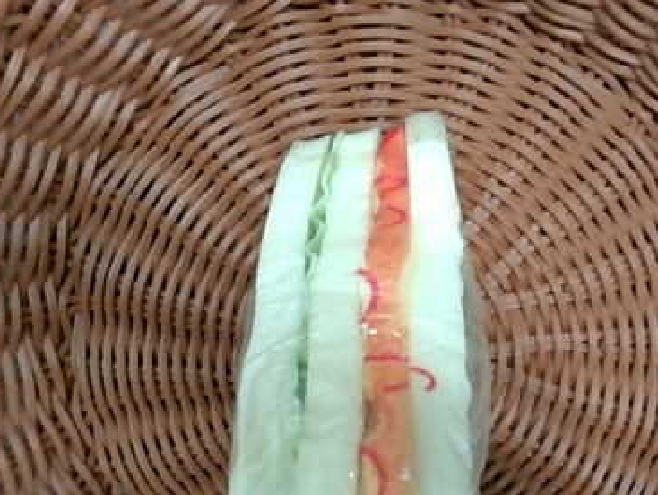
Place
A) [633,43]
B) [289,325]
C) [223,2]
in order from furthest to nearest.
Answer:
[223,2] → [633,43] → [289,325]

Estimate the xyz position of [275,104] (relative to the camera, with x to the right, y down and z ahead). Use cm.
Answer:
(-1.6, -4.5, 23.0)

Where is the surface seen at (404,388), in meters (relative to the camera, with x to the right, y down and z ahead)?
(0.015, 0.028, 0.135)

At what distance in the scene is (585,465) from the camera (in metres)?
0.21

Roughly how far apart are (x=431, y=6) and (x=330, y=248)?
10.0cm

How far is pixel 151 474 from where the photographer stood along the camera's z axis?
9.23 inches

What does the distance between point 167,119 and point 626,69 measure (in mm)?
144

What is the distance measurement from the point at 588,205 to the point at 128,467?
0.570 ft

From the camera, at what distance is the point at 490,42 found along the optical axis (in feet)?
0.71

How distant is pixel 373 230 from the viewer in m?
0.16

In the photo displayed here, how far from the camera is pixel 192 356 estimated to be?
0.767ft

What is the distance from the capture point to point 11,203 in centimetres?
22.3

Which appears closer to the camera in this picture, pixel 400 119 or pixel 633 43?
pixel 633 43

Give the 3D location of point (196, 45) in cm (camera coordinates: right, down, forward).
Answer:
(-4.0, -6.1, 22.7)

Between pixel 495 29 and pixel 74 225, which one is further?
pixel 74 225

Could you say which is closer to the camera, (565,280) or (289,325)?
(289,325)

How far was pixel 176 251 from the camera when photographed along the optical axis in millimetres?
235

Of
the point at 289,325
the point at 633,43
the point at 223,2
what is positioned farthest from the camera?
the point at 223,2

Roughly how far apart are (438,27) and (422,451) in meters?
0.14

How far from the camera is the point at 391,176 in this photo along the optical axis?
174mm

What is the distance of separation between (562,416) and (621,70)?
0.360 feet

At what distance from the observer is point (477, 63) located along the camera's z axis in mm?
216

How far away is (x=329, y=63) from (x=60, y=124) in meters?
0.08
